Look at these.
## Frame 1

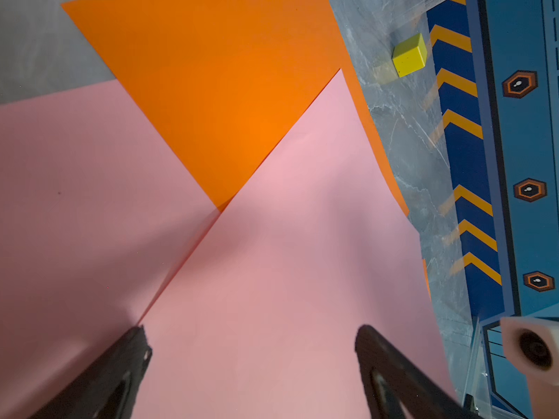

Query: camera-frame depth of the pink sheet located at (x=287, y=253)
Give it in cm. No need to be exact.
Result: about 16 cm
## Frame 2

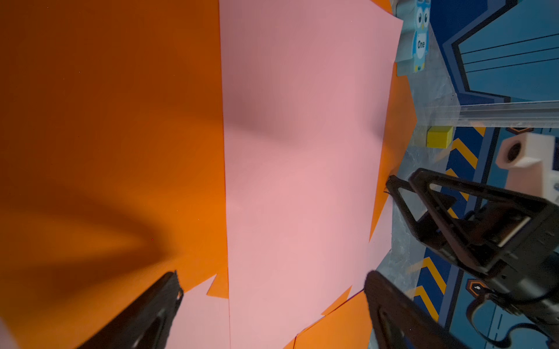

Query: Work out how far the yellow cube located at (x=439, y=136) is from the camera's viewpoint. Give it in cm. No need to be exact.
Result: about 35 cm
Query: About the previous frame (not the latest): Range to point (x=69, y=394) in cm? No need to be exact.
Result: about 6 cm
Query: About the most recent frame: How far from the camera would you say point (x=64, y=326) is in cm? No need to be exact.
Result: about 8 cm
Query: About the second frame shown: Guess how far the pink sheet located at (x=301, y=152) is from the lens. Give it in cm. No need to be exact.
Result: about 16 cm
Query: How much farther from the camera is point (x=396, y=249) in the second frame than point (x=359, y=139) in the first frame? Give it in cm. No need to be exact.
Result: 11 cm
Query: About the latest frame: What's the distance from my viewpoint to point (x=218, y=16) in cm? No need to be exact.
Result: about 10 cm
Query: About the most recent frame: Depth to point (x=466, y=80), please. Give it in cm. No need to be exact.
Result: about 43 cm
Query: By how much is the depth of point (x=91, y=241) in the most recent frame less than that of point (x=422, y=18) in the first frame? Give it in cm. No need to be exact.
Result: 37 cm
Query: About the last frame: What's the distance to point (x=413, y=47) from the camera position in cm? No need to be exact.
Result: about 22 cm
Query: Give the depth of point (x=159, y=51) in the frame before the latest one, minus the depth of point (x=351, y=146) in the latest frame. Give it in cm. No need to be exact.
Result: -9 cm
